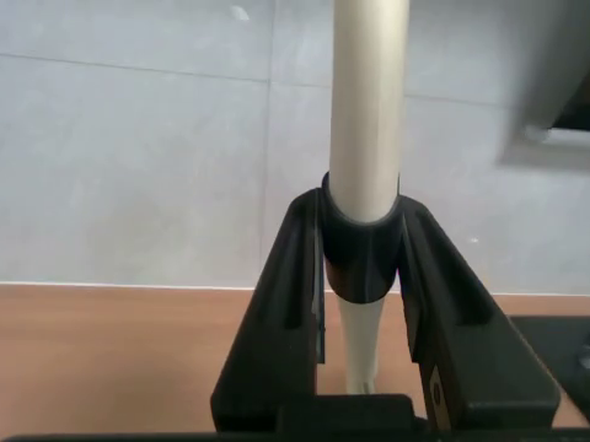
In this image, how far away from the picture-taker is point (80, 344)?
0.618 m

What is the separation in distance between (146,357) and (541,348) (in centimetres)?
70.2

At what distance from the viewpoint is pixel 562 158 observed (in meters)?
0.746

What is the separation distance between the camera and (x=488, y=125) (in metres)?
0.706

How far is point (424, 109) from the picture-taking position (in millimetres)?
687

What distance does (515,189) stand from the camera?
777mm

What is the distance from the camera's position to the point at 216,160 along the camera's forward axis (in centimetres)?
71.8

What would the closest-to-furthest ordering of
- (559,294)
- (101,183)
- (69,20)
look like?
(69,20), (101,183), (559,294)

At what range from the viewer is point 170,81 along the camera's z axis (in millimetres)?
651

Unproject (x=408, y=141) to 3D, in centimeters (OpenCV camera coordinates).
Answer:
(20.8, -14.5, 71.4)

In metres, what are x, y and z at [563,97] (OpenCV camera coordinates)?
(0.482, -0.223, 0.674)

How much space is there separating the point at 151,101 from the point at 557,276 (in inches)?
37.78

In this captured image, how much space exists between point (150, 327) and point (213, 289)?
0.201 metres

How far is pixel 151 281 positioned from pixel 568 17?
0.900m

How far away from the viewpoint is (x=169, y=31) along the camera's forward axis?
2.021 ft

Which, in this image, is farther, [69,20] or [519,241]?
[519,241]

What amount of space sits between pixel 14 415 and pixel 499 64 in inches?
34.26

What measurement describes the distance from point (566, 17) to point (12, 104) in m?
0.900

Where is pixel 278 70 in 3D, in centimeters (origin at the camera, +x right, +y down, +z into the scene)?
(-2.6, -24.2, 64.8)

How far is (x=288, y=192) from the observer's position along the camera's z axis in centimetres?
74.8

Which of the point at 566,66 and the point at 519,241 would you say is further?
the point at 519,241

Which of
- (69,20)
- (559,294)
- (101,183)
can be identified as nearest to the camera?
(69,20)
